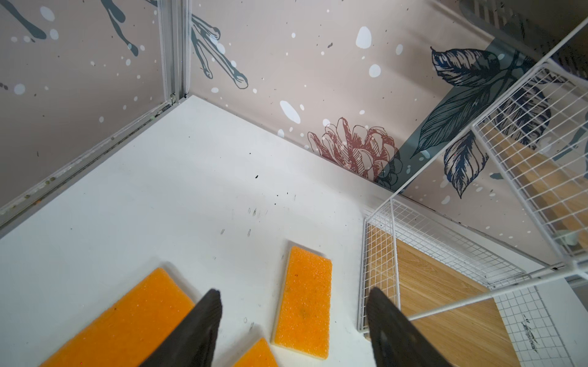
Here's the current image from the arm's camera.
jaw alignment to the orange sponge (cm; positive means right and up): 2.0, -16.9
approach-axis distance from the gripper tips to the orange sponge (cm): 11.8
